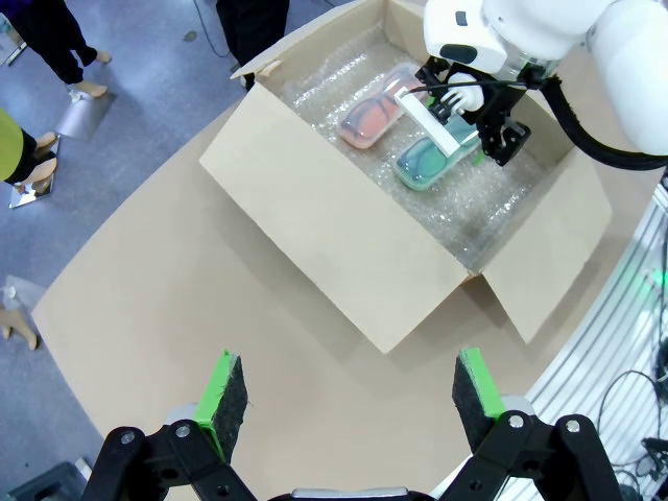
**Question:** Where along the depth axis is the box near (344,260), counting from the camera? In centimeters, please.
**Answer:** 41.1

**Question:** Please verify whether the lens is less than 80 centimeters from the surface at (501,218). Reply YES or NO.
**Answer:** YES

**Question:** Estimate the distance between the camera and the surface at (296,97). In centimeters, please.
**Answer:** 51.9

